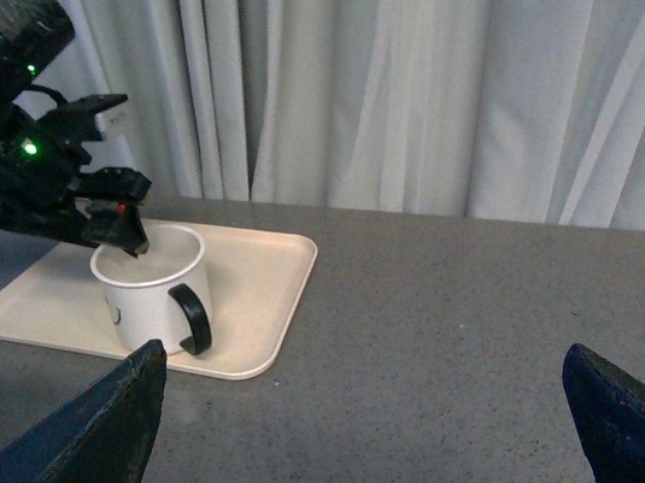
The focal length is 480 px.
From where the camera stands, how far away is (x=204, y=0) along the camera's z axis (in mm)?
560

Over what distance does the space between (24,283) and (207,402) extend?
0.926 feet

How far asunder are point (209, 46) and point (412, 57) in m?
0.25

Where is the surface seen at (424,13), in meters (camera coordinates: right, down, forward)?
(0.109, -0.242, 0.510)

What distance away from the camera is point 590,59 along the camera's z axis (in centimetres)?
49.1

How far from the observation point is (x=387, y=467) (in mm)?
331

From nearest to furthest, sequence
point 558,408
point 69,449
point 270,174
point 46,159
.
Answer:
point 69,449, point 46,159, point 558,408, point 270,174

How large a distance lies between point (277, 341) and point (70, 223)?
0.650 ft

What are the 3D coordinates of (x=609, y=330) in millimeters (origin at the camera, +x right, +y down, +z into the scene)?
(272, 85, 449)

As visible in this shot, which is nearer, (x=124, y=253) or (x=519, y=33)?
(x=124, y=253)

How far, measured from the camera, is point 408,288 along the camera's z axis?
511 millimetres

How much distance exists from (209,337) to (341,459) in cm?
14.3

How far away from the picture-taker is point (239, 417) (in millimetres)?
370

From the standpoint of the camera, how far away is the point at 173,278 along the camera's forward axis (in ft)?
1.27

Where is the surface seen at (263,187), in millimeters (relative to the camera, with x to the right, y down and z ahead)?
(-83, -76, 679)

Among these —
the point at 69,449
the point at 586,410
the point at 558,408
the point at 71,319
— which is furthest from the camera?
the point at 71,319

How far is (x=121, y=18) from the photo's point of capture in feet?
1.98

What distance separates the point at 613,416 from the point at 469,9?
532 millimetres

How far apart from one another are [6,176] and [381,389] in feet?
1.05

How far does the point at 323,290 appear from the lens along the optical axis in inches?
20.10

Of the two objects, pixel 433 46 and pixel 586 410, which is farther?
pixel 433 46

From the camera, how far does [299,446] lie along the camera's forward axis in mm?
347

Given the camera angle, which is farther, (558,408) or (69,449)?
(558,408)
